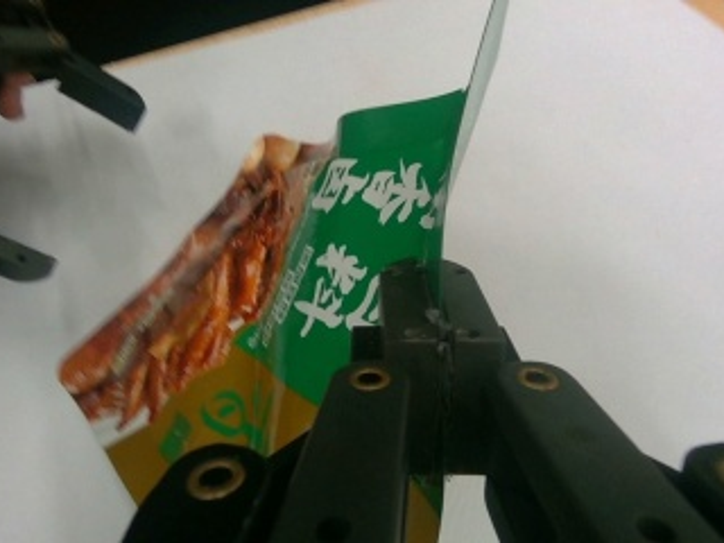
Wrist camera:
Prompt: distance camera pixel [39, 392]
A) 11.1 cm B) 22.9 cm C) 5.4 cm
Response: B) 22.9 cm

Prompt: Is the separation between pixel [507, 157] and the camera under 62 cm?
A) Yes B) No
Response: A) Yes

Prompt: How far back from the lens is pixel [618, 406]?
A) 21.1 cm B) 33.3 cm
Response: A) 21.1 cm

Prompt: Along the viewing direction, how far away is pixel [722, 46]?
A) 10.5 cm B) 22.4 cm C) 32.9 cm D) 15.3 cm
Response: C) 32.9 cm

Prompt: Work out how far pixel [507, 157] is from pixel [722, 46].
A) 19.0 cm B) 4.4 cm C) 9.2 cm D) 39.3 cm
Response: A) 19.0 cm

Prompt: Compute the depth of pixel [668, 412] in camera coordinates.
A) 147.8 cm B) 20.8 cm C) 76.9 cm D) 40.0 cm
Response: B) 20.8 cm

